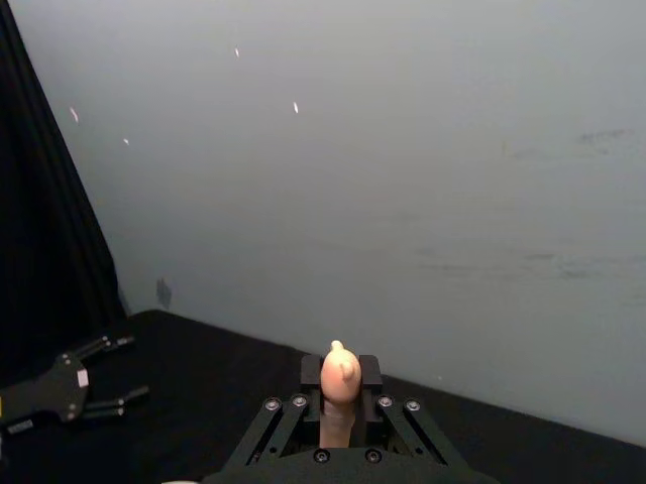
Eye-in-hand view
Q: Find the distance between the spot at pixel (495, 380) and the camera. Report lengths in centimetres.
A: 44.4 cm
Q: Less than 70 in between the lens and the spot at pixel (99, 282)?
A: Yes
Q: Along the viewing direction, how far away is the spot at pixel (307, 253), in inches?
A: 22.0 in
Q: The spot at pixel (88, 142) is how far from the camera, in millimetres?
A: 846 mm
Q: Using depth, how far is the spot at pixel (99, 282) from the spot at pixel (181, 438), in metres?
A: 0.615 m
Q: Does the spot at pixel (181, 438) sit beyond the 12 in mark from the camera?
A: Yes
